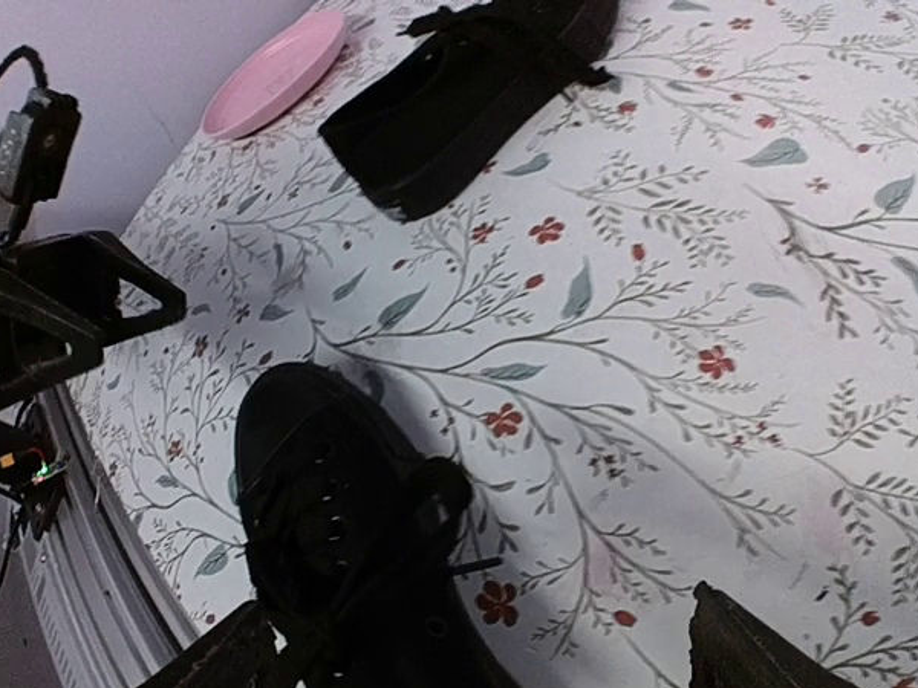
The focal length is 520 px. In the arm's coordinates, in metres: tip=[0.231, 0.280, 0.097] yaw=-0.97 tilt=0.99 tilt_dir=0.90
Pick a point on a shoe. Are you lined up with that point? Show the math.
Shoe: pixel (415, 138)
Spot straight below the gripper: (591, 620)
Gap right in the picture ≈ -0.053 m
Gap up in the picture ≈ 0.227 m
Picture right, in the arm's axes = (cos(yaw), sin(yaw)) = (cos(-0.97), sin(-0.97)) = (0.565, -0.825)
Picture up, in the arm's axes = (-sin(yaw), cos(yaw)) = (0.825, 0.565)
Move = gap right × picture right + gap up × picture up = -0.053 × (0.565, -0.825) + 0.227 × (0.825, 0.565) = (0.157, 0.172) m
New position = tip + move = (0.231, 0.280) + (0.157, 0.172) = (0.388, 0.452) m
Distance to move = √(0.157² + 0.172²) = 0.233 m
Lined up (within 0.02 m)? 0.233 ≥ 0.02, so no
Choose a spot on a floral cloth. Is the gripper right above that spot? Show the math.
Floral cloth: pixel (677, 329)
Spot straight below the gripper: (591, 620)
Gap right in the picture ≈ 0.046 m
Gap up in the picture ≈ 0.106 m
Picture right, in the arm's axes = (cos(yaw), sin(yaw)) = (cos(-0.97), sin(-0.97)) = (0.565, -0.825)
Picture up, in the arm's axes = (-sin(yaw), cos(yaw)) = (0.825, 0.565)
Move = gap right × picture right + gap up × picture up = 0.046 × (0.565, -0.825) + 0.106 × (0.825, 0.565) = (0.113, 0.022) m
New position = tip + move = (0.231, 0.280) + (0.113, 0.022) = (0.344, 0.302) m
Distance to move = √(0.113² + 0.022²) = 0.115 m
Lined up (within 0.02 m)? 0.115 ≥ 0.02, so no
